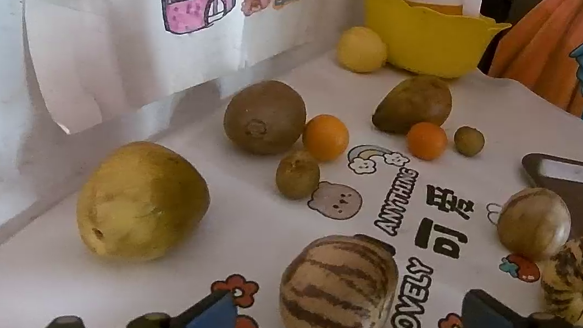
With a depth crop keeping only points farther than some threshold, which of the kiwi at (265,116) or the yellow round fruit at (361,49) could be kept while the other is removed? the yellow round fruit
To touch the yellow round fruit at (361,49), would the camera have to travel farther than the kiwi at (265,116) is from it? yes
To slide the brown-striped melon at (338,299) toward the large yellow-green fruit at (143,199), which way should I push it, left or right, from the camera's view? left
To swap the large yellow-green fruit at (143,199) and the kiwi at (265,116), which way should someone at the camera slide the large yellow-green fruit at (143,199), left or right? right
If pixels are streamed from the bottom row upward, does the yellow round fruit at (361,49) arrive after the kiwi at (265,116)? yes
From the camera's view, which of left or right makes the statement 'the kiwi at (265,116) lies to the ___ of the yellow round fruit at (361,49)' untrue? right
